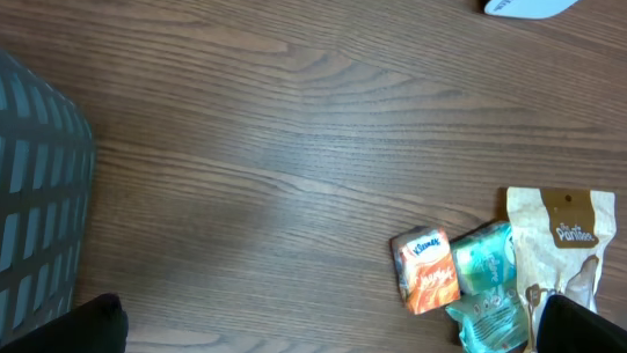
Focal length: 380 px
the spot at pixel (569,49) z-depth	42.5 centimetres
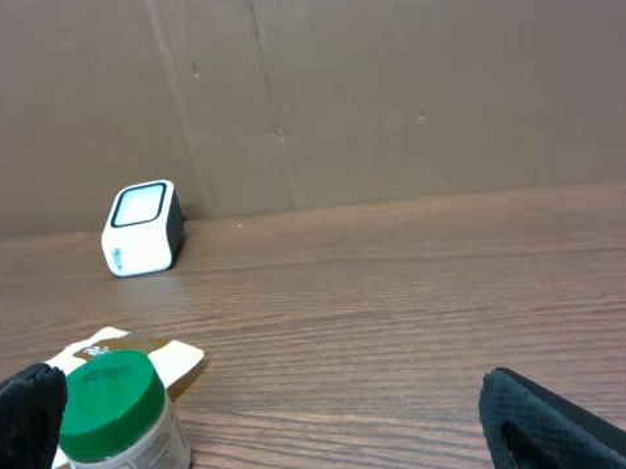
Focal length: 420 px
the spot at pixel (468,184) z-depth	61.1 centimetres
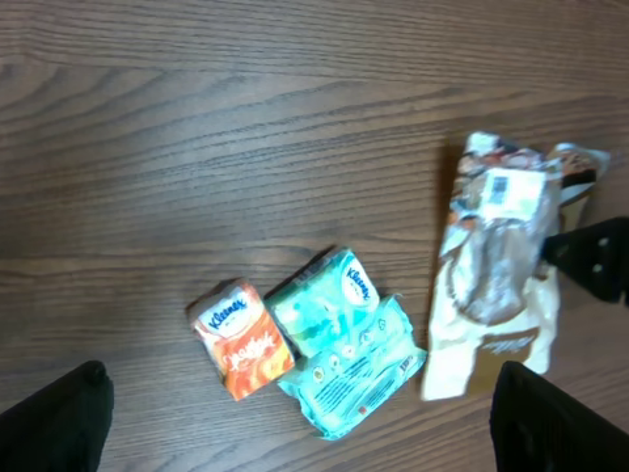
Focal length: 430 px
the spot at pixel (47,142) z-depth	26.2 centimetres
